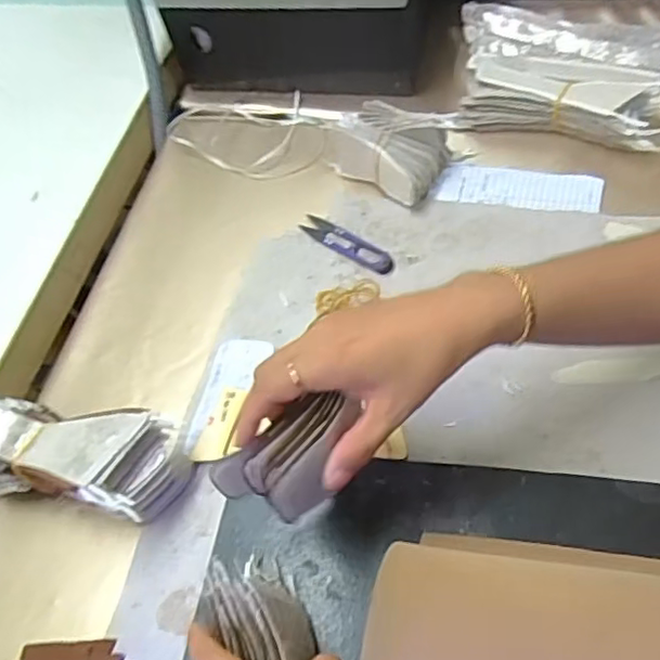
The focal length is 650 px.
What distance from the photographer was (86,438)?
17.80 inches

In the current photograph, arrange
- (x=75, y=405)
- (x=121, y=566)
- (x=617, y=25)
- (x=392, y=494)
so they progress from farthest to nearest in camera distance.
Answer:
1. (x=617, y=25)
2. (x=75, y=405)
3. (x=121, y=566)
4. (x=392, y=494)

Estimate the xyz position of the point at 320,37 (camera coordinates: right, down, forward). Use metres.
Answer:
(-0.006, -0.273, 0.654)

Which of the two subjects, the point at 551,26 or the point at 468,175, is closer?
the point at 468,175

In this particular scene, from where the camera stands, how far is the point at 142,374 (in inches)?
22.04

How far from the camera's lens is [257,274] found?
23.21 inches

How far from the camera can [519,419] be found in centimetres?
46.3

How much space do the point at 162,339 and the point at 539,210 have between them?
0.345 meters

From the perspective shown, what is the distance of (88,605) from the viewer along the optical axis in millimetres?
459

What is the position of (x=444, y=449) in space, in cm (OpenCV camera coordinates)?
(8.5, 8.8, 46.1)

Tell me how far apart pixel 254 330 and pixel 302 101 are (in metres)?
0.274

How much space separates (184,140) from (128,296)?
0.596 feet

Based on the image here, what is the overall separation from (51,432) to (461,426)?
291mm

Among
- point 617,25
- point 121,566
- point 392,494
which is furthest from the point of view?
point 617,25

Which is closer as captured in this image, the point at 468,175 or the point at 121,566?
the point at 121,566

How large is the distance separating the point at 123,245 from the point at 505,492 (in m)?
0.428

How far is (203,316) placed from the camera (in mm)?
582

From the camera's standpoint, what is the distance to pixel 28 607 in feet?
1.535

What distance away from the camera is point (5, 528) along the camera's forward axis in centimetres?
50.2

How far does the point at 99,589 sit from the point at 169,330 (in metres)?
0.221

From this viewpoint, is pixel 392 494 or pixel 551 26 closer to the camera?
pixel 392 494

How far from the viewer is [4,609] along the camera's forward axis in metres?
0.471

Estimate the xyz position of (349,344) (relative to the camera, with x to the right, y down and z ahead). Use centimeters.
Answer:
(1.1, 0.9, 35.1)
